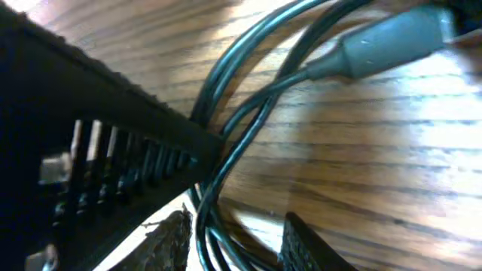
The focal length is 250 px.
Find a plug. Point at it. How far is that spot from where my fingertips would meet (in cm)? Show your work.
Where the fingertips would meet: at (238, 224), depth ~ 9.5 cm
Plug: at (399, 40), depth ~ 7.2 cm
Ahead = object depth - fingertip depth = 7.2 - 9.5 = -2.3 cm
Right of the fingertips ~ 4.8 cm
Down from the fingertips ~ -6.3 cm
Straight-line distance = sqrt(ahead**2 + right**2 + down**2) = sqrt((-2.3)**2 + 4.8**2 + (-6.3)**2) = 8.2 cm
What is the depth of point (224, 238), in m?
0.11
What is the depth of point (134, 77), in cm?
12.2
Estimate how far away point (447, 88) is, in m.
0.07
